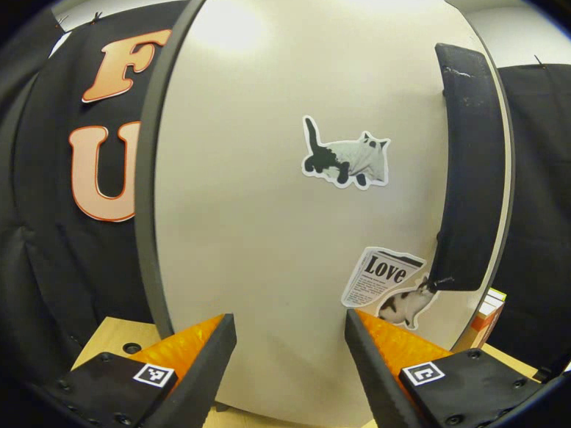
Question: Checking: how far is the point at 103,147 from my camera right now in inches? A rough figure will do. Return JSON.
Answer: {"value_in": 19}

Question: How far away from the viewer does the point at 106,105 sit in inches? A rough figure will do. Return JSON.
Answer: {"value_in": 18}

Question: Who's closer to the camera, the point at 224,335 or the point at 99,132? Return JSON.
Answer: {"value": "point at 224,335"}

